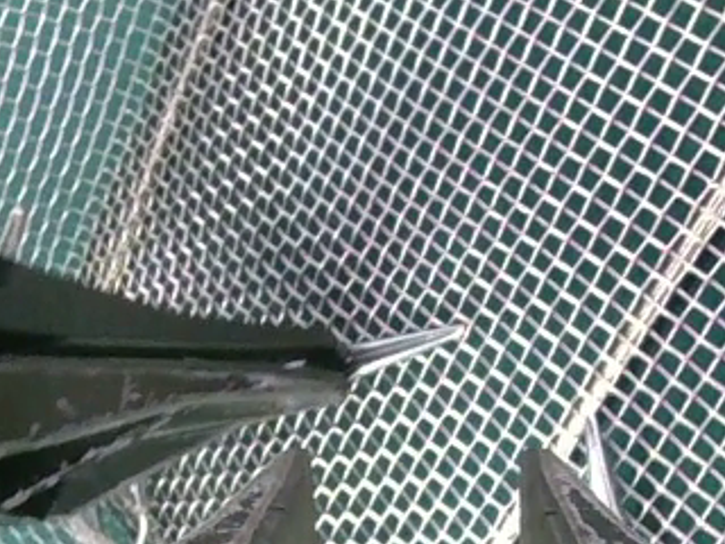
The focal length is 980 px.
**Which is closer to where the photo was taken from, the surface at column 374, row 361 or the surface at column 189, row 302?**
The surface at column 374, row 361

**Please report the distance between the lens and the surface at column 189, row 359. (in cm)**
21.5 centimeters

**Report the depth value at the surface at column 318, row 12. (in cm)**
25.7 centimeters

**Tell me the distance from the viewpoint to the surface at column 476, row 44. (in cm)**
22.4 centimeters

**distance camera the surface at column 411, row 17
(in cm)**
23.7 centimeters

**How much is the distance from the surface at column 476, row 44 to the surface at column 374, row 361, in cm?**
7.8 centimeters

